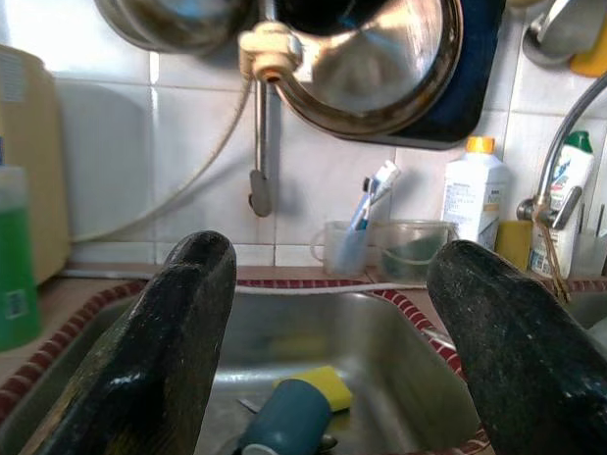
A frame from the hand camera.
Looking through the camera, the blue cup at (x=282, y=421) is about 44.3cm away.
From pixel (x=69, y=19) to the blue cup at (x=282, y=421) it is 61.0cm.
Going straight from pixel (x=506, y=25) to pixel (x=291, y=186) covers 44.1cm.
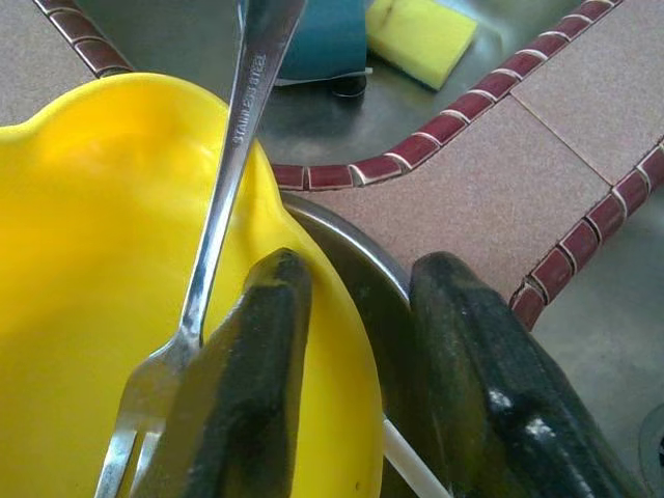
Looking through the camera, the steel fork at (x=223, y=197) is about 11.1cm away.
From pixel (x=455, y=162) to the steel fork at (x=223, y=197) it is 11.1cm.
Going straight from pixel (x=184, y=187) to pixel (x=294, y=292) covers 6.2cm.
